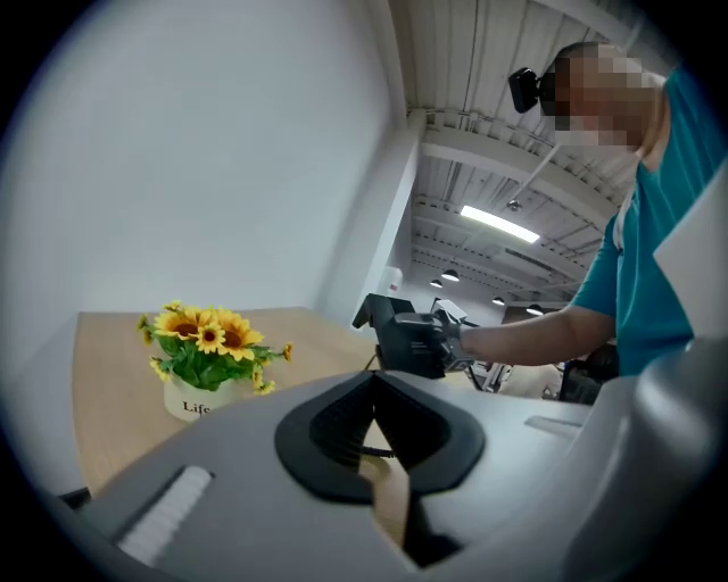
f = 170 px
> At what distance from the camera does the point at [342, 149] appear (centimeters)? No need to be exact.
77
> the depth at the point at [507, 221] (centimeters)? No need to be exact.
158
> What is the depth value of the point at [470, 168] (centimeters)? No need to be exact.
166
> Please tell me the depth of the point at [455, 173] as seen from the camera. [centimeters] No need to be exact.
185
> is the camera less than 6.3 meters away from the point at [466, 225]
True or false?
True
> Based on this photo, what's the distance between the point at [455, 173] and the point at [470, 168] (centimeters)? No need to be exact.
22
